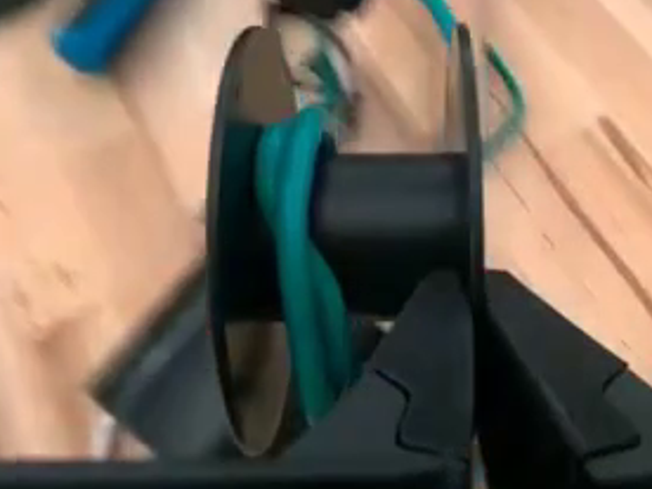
What's the depth to the black spool seen at <346, 225>, in cm?

It's 11.6cm away.

The spot at pixel <166, 126>: less than 20cm from camera?

no

Work out how far the spot at pixel <22, 435> is from the camera's viewpoint. (in cm)

Its depth is about 35.2cm.

Along the viewing direction, how far away is the spot at pixel <563, 476>, in cm?

Depth: 6.4cm.

What depth does the camera see the spot at pixel <355, 251> at, in cm?

The depth is 11.6cm.

Camera-to-spot at pixel <648, 433> range, in cm?

Depth: 6.2cm.

what is distance of the spot at pixel <199, 279> to the camera
(in cm)

Around 27.8cm.

What's the range from the camera to the spot at pixel <464, 421>, in cm?

6.5cm from the camera.

